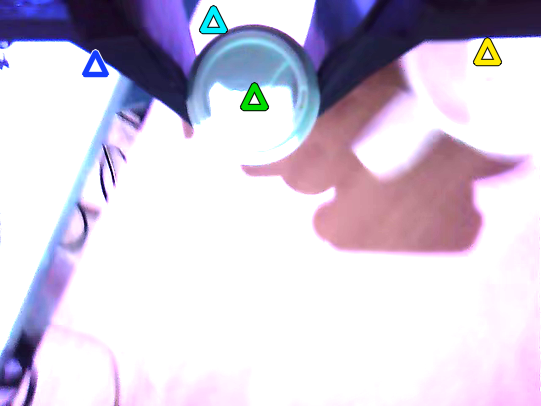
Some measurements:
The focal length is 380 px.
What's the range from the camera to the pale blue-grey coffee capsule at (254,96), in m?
0.097 m.
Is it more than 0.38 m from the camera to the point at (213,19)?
No.
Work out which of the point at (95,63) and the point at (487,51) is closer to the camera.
The point at (487,51).
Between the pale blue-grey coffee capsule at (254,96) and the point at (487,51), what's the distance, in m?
0.152 m.
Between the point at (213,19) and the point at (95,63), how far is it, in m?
0.079 m.
